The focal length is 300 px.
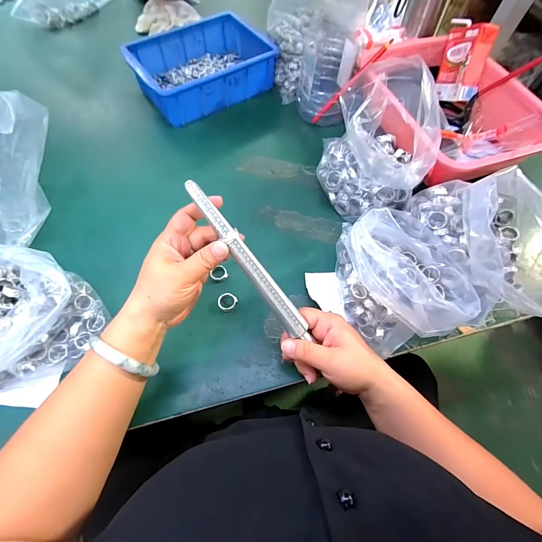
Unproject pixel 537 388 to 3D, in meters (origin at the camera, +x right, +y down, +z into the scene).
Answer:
(0.942, 0.417, 1.046)

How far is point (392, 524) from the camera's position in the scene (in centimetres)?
16.6

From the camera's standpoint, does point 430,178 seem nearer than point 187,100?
Yes

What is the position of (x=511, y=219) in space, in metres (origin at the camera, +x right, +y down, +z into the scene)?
(0.303, -0.065, 0.373)

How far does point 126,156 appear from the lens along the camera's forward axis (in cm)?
51.0

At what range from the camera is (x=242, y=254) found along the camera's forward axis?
0.916 ft

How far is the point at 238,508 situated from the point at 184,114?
55.2 centimetres

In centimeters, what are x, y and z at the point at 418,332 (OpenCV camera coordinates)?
(15.5, 6.4, 31.0)

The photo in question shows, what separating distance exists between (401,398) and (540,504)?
0.156m

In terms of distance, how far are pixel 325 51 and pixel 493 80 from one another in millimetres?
286

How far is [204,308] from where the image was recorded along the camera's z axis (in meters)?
0.384

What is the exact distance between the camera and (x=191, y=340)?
37.3 cm

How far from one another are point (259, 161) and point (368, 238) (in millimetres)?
269

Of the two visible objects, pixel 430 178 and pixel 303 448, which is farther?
pixel 430 178

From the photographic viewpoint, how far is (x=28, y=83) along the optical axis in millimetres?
579

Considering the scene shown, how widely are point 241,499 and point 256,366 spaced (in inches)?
6.61

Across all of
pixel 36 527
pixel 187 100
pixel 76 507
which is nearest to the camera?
pixel 36 527

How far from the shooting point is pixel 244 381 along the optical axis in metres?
0.341

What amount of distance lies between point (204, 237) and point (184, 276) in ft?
0.157

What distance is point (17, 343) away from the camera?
0.973 feet

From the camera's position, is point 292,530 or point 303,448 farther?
point 303,448

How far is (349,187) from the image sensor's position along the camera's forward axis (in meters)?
0.437

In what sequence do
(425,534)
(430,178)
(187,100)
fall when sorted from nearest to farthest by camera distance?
1. (425,534)
2. (430,178)
3. (187,100)
